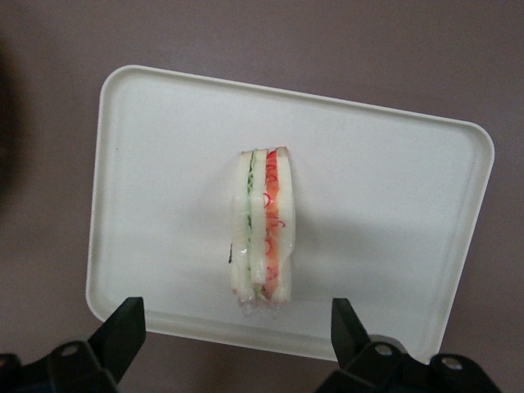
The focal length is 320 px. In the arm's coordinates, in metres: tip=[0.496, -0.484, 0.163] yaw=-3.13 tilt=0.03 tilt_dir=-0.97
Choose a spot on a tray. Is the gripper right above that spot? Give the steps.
Tray: pixel (385, 213)
Spot straight below the gripper: (250, 247)
Error right in the image ≈ 0.131 m
Error up in the image ≈ 0.016 m
Image right, in the arm's axes = (cos(yaw), sin(yaw)) = (cos(-3.13), sin(-3.13)) = (-1.000, -0.012)
Image up, in the arm's axes = (-sin(yaw), cos(yaw)) = (0.012, -1.000)
Move = error right · image right + error up · image up = 0.131 · (-1.000, -0.012) + 0.016 · (0.012, -1.000) = (-0.131, -0.018) m
Goal = tip + move = (0.496, -0.484) + (-0.131, -0.018) = (0.365, -0.502) m
Distance to move = √((-0.131)² + (-0.018)²) = 0.132 m
Lined up (within 0.02 m)? 0.132 ≥ 0.02, so no
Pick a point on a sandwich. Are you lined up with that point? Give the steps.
Sandwich: pixel (264, 226)
Spot straight below the gripper: (250, 247)
Error right in the image ≈ 0.011 m
Error up in the image ≈ 0.018 m
Image right, in the arm's axes = (cos(yaw), sin(yaw)) = (cos(-3.13), sin(-3.13)) = (-1.000, -0.012)
Image up, in the arm's axes = (-sin(yaw), cos(yaw)) = (0.012, -1.000)
Move = error right · image right + error up · image up = 0.011 · (-1.000, -0.012) + 0.018 · (0.012, -1.000) = (-0.011, -0.018) m
Goal = tip + move = (0.496, -0.484) + (-0.011, -0.018) = (0.485, -0.502) m
Distance to move = √((-0.011)² + (-0.018)²) = 0.021 m
Lined up (within 0.02 m)? 0.021 ≥ 0.02, so no
